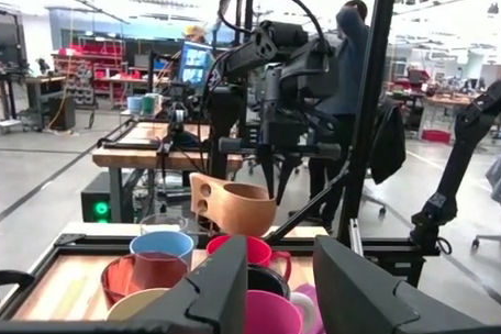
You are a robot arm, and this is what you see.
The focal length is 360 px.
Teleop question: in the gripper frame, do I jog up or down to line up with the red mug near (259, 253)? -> down
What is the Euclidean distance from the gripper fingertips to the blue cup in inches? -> about 15.0 in
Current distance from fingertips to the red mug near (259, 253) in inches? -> about 14.4 in
